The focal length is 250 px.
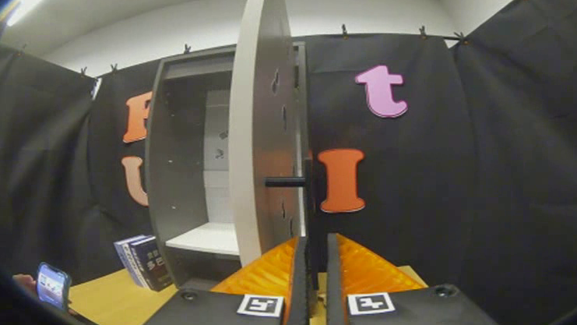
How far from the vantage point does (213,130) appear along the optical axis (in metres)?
0.815

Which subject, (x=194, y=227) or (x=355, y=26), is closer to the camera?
(x=194, y=227)

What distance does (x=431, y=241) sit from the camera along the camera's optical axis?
92.2 cm

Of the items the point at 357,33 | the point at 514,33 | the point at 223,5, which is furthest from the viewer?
the point at 223,5

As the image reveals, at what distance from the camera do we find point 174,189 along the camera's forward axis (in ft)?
2.291

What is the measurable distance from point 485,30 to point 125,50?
2.505 metres

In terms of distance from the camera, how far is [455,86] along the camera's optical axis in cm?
95.3

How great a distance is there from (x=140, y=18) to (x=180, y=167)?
2030 millimetres

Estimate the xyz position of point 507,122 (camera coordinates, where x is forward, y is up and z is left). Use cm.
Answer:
(74.2, 17.6, -87.9)

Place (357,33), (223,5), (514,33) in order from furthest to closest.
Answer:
(223,5)
(357,33)
(514,33)

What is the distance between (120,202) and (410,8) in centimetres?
274.6

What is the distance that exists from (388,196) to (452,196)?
0.290 meters

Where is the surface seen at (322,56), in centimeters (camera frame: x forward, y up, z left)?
(104.6, 54.4, -14.4)

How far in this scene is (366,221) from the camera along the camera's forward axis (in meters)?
0.982

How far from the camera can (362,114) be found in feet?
3.206

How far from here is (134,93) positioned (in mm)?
1198

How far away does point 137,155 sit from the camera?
114.3 cm

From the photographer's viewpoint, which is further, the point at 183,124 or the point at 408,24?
the point at 408,24

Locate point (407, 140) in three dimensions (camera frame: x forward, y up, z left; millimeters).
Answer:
(955, 99, -483)

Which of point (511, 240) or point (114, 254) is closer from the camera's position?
point (511, 240)

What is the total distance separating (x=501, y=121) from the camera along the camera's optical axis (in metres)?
0.768

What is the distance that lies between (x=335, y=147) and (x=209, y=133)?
18.96 inches

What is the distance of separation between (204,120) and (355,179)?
619 mm
